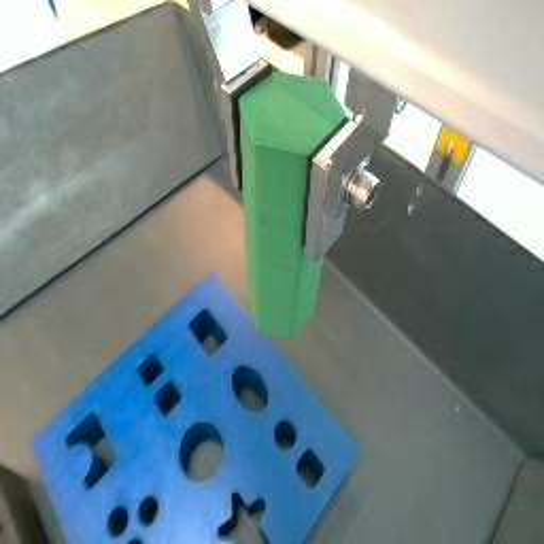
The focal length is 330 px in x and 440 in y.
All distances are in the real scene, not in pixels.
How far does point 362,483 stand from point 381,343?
13.5 centimetres

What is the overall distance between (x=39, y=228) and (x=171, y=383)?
26.7 cm

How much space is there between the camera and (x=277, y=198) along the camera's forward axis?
12.6 cm

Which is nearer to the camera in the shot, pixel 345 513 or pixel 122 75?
pixel 345 513

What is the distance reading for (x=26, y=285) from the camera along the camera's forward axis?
0.448m

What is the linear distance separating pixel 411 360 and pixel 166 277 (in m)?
0.338

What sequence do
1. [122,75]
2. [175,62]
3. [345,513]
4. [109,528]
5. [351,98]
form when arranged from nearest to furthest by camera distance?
[351,98]
[109,528]
[345,513]
[122,75]
[175,62]

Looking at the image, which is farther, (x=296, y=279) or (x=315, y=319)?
(x=315, y=319)

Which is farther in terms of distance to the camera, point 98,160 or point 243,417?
point 98,160

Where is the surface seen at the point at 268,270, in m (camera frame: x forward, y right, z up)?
(0.152, 0.001, 0.000)

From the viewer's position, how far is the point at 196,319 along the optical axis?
390 mm

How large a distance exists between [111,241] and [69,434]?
239 mm

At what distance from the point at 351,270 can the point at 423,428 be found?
6.75 inches

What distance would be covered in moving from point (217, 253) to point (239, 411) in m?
0.204

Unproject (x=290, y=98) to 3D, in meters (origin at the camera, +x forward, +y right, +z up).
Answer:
(0.127, 0.009, 0.050)

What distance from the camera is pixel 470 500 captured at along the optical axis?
0.346 metres

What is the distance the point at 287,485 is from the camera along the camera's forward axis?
12.01 inches

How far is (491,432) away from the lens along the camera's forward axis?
14.84 inches

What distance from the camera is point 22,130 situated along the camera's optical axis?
1.379ft

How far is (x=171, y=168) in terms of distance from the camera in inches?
21.30

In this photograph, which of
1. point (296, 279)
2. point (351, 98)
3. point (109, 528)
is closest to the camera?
point (351, 98)

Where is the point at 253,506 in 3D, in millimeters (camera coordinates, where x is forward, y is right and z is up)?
(306, -11, -164)

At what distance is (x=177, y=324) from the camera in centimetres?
38.0
